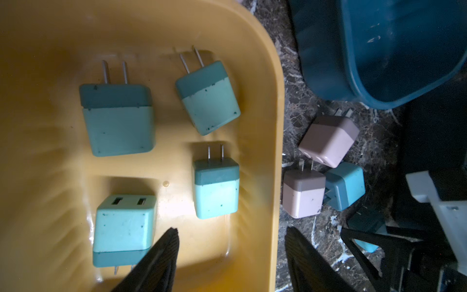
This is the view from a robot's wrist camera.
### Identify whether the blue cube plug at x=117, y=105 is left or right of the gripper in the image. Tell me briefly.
Going by the photo, left.

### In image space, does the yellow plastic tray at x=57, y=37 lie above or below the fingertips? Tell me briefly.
The yellow plastic tray at x=57, y=37 appears above the fingertips in the camera image.

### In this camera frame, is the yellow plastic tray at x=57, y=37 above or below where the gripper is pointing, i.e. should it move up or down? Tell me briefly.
Up.

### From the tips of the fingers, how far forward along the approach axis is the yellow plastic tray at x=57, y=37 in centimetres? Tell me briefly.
About 5.8 cm along the axis.

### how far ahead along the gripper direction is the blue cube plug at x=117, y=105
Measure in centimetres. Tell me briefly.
4.9 cm in the pointing direction.

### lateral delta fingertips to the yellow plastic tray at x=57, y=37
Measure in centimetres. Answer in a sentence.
It's 10.9 cm left.

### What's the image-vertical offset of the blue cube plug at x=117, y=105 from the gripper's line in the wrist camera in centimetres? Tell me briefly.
Just 5.8 cm up.

